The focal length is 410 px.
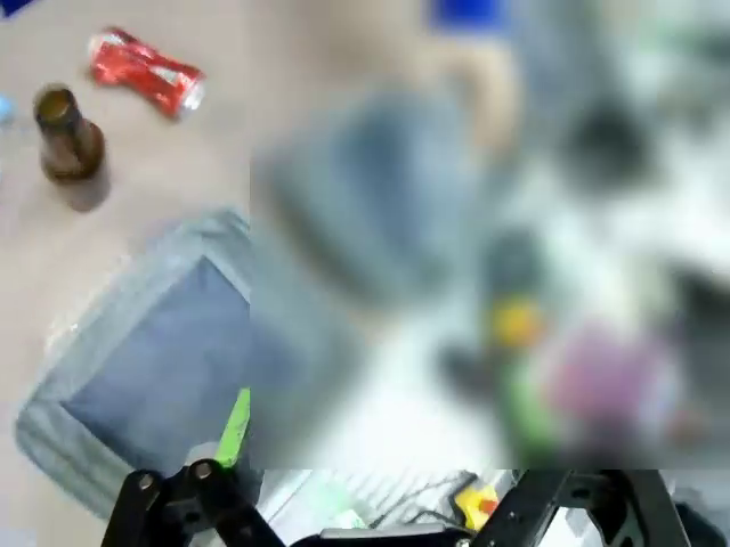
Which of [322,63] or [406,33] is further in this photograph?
[406,33]

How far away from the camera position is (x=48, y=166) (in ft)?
0.71

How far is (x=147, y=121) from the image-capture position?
1.166 feet

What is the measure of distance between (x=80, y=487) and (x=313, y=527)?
36.2 centimetres

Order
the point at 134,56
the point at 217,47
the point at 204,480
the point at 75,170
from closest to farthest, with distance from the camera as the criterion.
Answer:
the point at 204,480 → the point at 75,170 → the point at 134,56 → the point at 217,47

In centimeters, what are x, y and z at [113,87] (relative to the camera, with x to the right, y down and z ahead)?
(-25.7, -19.6, 33.4)

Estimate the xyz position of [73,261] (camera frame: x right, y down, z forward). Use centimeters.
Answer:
(-27.2, -1.7, 31.8)

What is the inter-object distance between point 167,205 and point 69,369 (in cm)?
18.4

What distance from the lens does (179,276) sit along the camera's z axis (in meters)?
0.36

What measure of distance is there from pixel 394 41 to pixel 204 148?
314mm

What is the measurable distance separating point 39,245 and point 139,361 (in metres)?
0.15

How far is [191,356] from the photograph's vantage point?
36.9 centimetres

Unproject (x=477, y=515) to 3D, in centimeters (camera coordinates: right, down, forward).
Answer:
(20.9, 44.2, 66.9)

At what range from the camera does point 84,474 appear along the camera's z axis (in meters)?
0.28

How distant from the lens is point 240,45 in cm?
40.5

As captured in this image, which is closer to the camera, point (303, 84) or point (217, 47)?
point (217, 47)

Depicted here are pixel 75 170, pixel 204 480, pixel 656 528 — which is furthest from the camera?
pixel 75 170

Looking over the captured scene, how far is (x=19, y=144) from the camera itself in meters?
0.28

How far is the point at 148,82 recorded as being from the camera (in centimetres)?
32.5

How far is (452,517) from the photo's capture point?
697 millimetres

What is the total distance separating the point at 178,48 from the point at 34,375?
366 millimetres

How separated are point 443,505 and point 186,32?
84.4 cm

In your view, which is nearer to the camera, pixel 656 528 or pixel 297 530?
pixel 656 528
